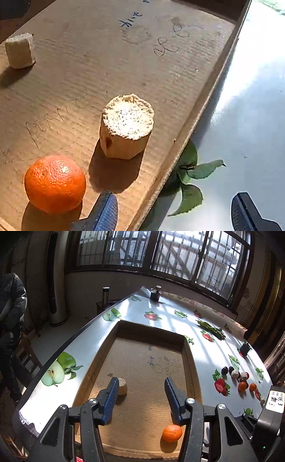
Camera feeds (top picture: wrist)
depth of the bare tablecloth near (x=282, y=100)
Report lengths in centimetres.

18.1

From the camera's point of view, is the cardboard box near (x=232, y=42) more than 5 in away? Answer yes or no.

yes

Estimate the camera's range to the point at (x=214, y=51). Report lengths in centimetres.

20.9

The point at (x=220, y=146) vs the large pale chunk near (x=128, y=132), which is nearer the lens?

large pale chunk near (x=128, y=132)

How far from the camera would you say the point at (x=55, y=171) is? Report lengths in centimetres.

12.0

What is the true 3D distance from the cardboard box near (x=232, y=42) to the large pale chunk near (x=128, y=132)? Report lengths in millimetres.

124

